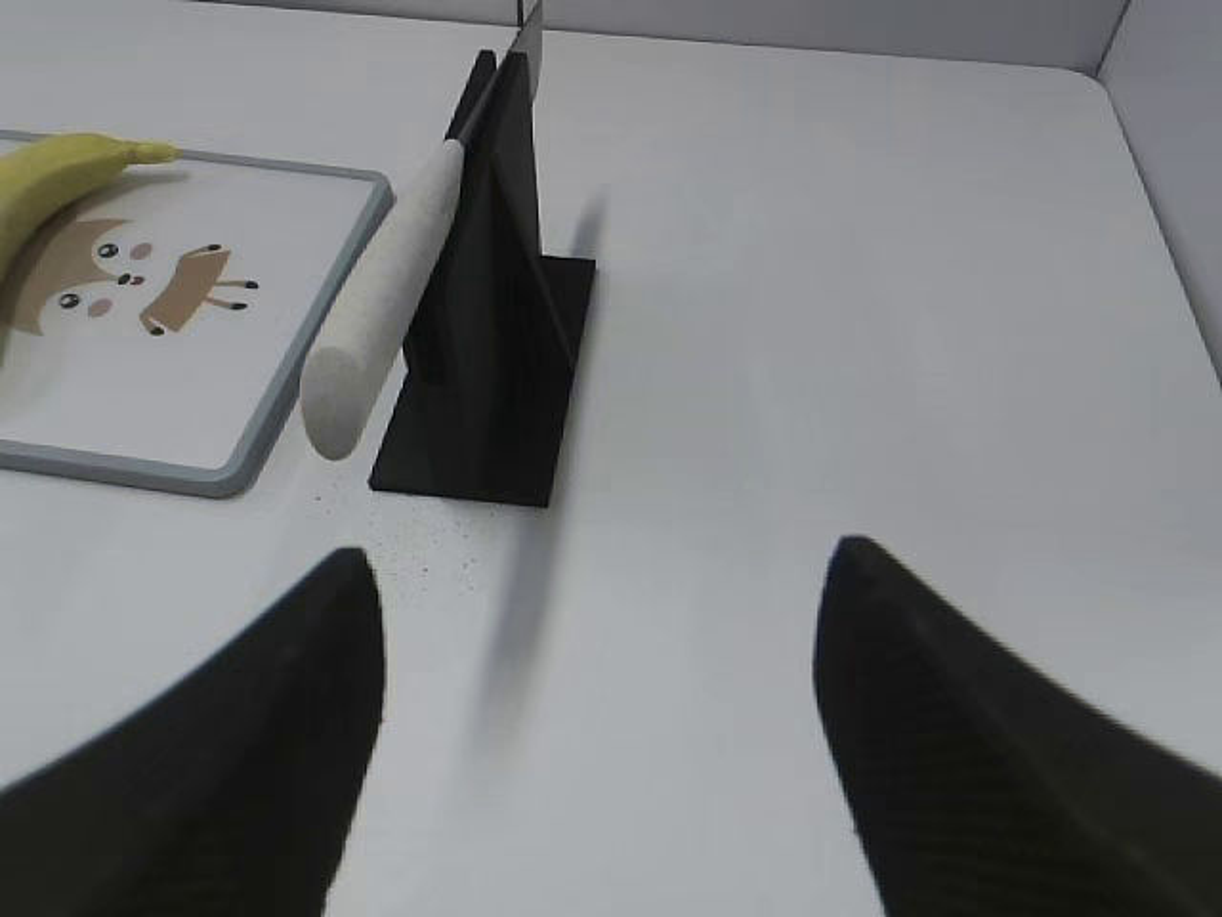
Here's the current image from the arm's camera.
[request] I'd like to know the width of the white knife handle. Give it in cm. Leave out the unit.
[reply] 2.1
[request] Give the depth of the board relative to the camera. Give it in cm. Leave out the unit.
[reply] 46.8
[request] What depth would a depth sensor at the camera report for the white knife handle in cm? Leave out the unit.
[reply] 25.8
